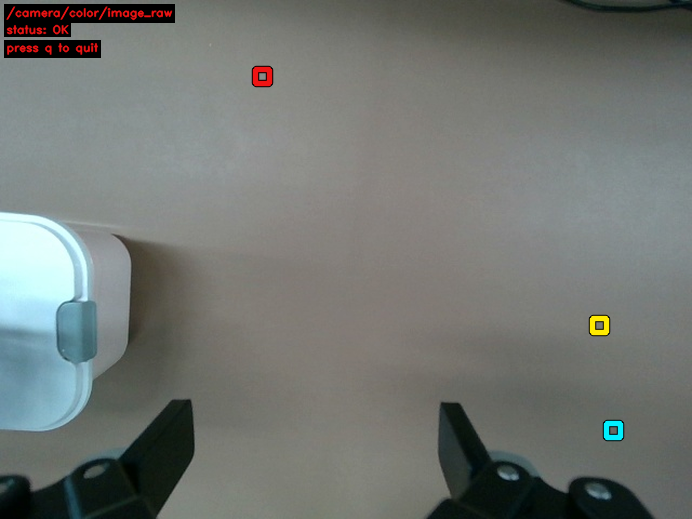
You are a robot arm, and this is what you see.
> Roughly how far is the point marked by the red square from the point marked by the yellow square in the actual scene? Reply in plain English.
It comes to 586 millimetres.
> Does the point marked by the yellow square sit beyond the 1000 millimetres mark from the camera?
no
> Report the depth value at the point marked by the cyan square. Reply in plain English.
Around 607 millimetres.
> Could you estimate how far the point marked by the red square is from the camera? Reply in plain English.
The camera is 564 millimetres from the point marked by the red square.
